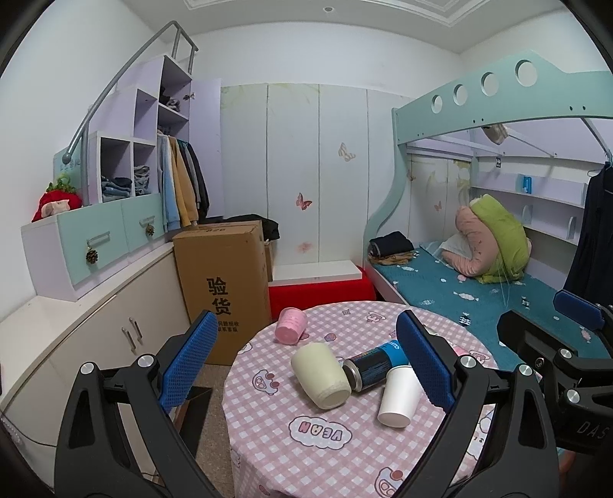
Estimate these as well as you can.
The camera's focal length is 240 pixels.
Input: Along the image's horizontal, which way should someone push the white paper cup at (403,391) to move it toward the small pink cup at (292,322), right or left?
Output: left
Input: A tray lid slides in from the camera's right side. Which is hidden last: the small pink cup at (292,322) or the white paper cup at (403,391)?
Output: the small pink cup
